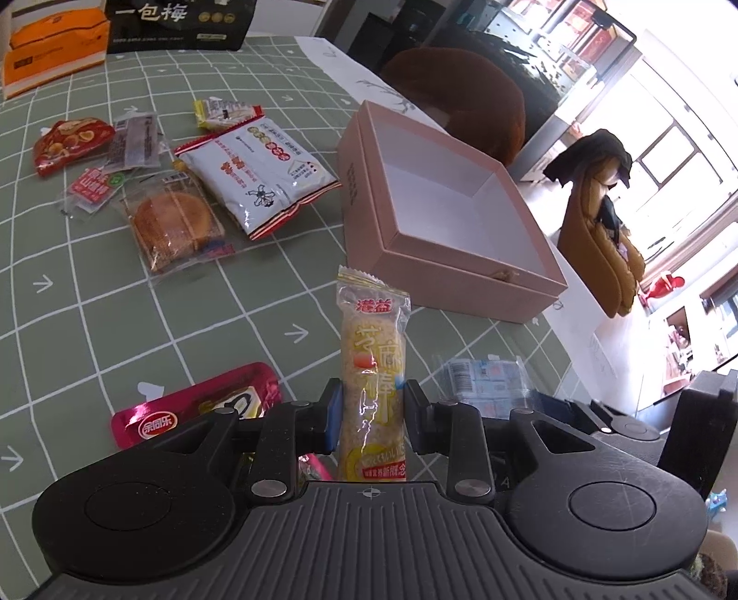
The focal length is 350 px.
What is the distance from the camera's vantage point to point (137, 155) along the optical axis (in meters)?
0.203

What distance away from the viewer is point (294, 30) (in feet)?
3.518

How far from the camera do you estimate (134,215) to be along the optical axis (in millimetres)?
186

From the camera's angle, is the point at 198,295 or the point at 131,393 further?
the point at 198,295

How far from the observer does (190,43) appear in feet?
1.160

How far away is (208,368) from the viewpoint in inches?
7.13

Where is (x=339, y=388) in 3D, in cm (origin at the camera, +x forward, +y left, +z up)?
(12.6, 1.1, -3.1)

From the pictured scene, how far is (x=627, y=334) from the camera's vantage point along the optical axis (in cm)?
258.9

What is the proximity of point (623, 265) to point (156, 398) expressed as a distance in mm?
2049

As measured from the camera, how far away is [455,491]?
0.197ft

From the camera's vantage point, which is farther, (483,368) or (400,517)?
(483,368)

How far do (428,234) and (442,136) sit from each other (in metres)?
0.124

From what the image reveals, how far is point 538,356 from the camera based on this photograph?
1.084ft

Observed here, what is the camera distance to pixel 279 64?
0.436m

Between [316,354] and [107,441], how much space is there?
140 mm

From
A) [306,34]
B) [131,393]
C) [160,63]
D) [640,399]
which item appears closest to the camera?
[131,393]

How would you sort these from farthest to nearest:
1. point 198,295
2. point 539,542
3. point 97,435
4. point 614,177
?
point 614,177 > point 198,295 > point 97,435 > point 539,542

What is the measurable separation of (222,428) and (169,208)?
0.178 m

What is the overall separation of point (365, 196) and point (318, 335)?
0.117 m

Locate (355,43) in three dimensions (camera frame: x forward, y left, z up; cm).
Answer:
(188.0, 9.5, 180.8)

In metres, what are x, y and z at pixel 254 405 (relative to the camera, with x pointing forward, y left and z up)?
(0.169, 0.060, -0.052)

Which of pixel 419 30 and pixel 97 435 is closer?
pixel 97 435

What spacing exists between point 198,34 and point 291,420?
1.843 feet
